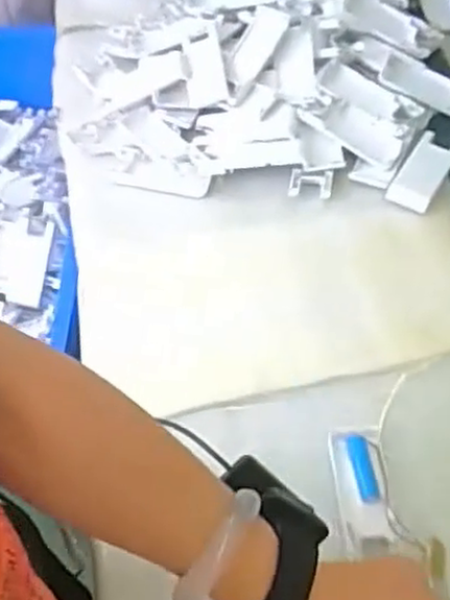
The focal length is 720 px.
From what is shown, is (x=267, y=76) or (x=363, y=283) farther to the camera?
(x=267, y=76)

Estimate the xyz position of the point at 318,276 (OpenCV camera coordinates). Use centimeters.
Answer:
(8.3, -2.1, 65.1)

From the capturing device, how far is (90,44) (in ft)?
2.717

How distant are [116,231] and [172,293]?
91 mm

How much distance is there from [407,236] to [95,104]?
34.7 cm

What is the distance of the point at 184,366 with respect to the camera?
60.9 cm

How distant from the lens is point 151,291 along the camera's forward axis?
2.151ft

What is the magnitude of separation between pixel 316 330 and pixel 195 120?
10.30 inches

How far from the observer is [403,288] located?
0.635m

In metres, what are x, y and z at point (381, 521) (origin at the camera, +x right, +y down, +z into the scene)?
(0.112, 0.159, 0.513)

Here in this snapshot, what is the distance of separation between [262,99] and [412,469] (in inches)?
15.19

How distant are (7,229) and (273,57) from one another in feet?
1.136

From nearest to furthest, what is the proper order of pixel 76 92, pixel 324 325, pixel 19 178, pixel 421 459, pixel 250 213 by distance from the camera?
pixel 421 459
pixel 324 325
pixel 250 213
pixel 76 92
pixel 19 178

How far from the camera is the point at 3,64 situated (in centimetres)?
97.5

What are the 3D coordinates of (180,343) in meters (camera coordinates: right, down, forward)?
(-0.039, 0.038, 0.626)

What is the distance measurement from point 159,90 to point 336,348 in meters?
0.330

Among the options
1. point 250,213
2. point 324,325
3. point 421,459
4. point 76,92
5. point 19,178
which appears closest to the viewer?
point 421,459

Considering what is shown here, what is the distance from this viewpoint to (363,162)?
706mm

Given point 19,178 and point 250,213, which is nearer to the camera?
point 250,213

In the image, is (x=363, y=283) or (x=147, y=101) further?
(x=147, y=101)

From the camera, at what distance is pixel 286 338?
0.617 metres

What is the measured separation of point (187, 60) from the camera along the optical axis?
750 millimetres

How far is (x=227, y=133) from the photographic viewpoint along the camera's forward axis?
72.9 cm
